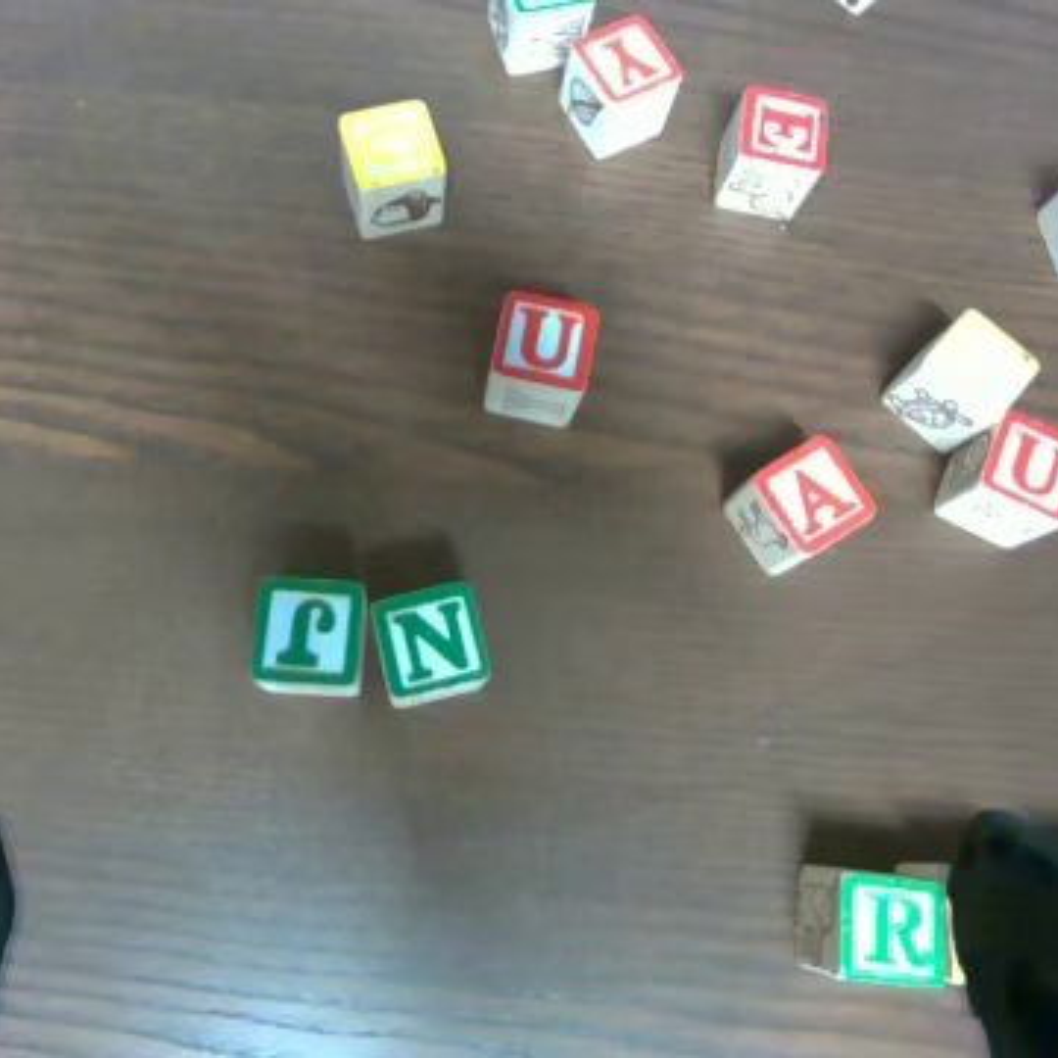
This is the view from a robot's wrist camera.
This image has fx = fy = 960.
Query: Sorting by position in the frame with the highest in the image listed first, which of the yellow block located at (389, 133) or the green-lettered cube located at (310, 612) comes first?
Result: the yellow block
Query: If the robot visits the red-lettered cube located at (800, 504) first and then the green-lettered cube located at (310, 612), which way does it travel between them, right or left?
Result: left
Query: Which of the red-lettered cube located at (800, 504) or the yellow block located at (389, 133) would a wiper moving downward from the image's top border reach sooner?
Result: the yellow block
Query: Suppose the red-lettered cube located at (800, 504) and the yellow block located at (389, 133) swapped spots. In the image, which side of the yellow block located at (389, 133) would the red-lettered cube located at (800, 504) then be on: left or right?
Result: left
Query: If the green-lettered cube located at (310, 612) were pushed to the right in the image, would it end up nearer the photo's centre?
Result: yes
